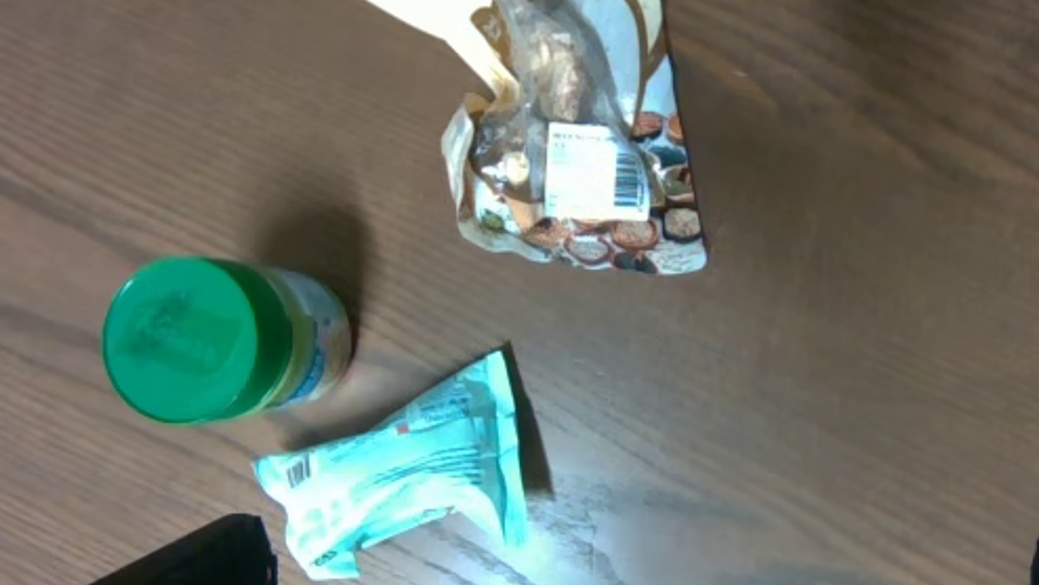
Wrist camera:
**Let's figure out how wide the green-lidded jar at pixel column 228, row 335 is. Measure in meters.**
0.060 m

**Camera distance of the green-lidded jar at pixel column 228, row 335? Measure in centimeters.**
25.8 cm

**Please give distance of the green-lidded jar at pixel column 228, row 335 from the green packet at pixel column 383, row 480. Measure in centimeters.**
8.5 cm

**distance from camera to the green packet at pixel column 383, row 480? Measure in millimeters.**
288 mm

